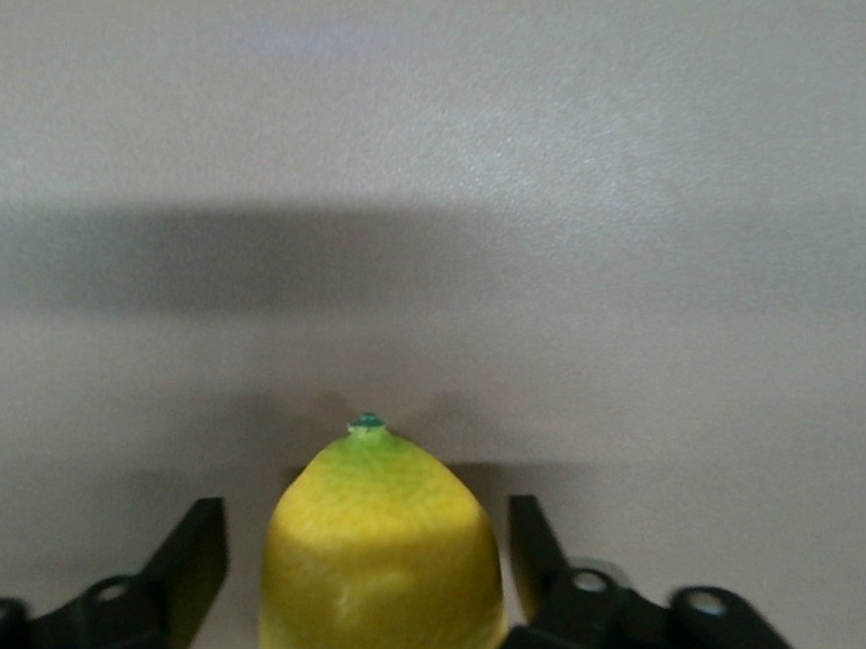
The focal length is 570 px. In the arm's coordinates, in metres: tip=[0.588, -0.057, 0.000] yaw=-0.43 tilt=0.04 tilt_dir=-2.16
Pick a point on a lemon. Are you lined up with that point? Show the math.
Lemon: pixel (380, 553)
Going straight down, the gripper lands at: (367, 512)
Gap right in the image: about 0.005 m
Gap up in the image: about 0.013 m (measured parallel to the ground, though from here the point appears below the landing spot)
Image right, in the arm's axes = (cos(yaw), sin(yaw)) = (cos(-0.43), sin(-0.43)) = (0.909, -0.417)
Image up, in the arm's axes = (-sin(yaw), cos(yaw)) = (0.417, 0.909)
Move = gap right * image right + gap up * image up = 0.005 * (0.909, -0.417) + 0.013 * (0.417, 0.909) = (0.010, 0.010) m
Target = tip + move = (0.588, -0.057) + (0.010, 0.010) = (0.598, -0.047) m
Distance to move = sqrt(0.010^2 + 0.010^2) = 0.014 m
Lined up (within 0.02 m)? 0.014 < 0.02, so yes
